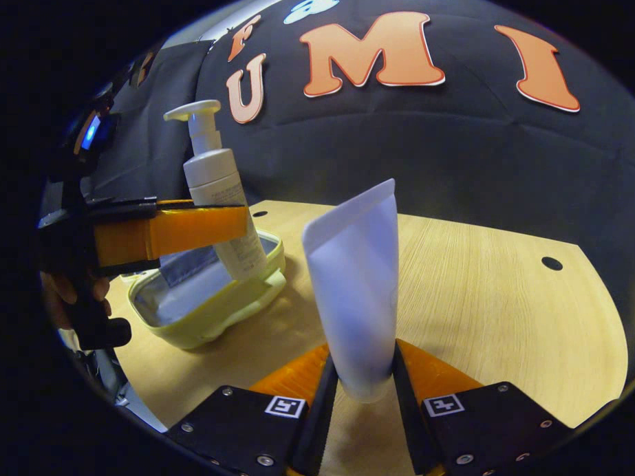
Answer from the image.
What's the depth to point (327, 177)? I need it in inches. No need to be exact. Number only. 25
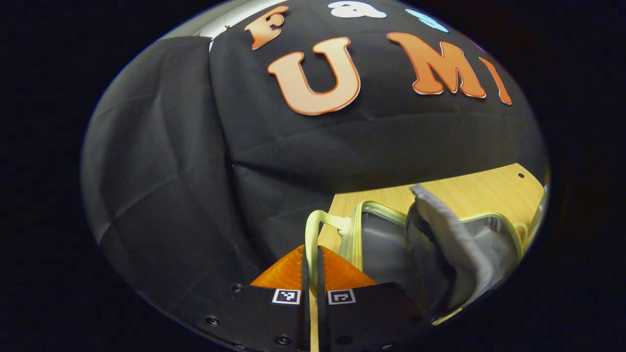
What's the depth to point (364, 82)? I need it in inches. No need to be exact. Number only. 16
